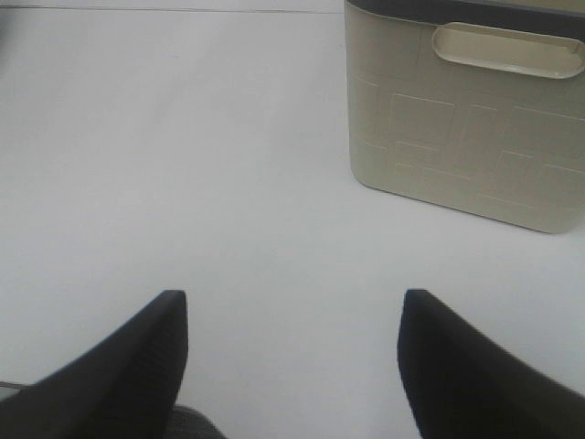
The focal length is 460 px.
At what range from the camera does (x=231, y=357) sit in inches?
14.17

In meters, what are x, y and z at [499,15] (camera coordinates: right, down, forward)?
(0.121, -0.110, 0.270)

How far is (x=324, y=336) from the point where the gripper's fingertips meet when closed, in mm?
258

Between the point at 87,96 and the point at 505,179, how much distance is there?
50.4 cm

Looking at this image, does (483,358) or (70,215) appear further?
(70,215)

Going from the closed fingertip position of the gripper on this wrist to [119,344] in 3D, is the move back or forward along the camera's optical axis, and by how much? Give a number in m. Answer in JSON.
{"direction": "back", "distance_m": 0.032}

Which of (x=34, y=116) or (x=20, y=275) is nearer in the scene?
(x=20, y=275)

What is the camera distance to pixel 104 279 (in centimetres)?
41.5

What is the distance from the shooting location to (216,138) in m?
0.530

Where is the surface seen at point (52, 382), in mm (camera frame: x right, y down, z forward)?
(-39, 29, 75)

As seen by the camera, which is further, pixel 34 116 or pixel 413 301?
pixel 34 116

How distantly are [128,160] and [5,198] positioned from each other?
0.130 metres

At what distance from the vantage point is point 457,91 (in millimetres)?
324

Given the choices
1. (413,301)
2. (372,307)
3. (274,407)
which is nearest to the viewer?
(413,301)

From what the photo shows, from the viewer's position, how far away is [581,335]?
353 millimetres

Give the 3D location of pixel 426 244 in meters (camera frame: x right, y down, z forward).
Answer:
(0.122, 0.037, 0.417)

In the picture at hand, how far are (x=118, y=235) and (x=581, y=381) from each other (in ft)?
1.332

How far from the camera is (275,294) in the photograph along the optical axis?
0.393 m

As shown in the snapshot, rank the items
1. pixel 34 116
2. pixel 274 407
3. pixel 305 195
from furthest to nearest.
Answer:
1. pixel 34 116
2. pixel 305 195
3. pixel 274 407

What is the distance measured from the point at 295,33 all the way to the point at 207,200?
0.331 metres

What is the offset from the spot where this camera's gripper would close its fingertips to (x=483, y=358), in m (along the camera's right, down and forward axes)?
(0.035, -0.003, -0.036)

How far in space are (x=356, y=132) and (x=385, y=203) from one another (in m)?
0.084

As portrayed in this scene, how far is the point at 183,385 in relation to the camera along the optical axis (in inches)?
13.72

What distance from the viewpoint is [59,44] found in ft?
2.229

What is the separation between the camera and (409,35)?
30.4 cm

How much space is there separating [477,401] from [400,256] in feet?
1.112

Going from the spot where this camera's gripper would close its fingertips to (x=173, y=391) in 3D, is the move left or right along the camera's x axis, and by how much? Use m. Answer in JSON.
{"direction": "left", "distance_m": 0.028}
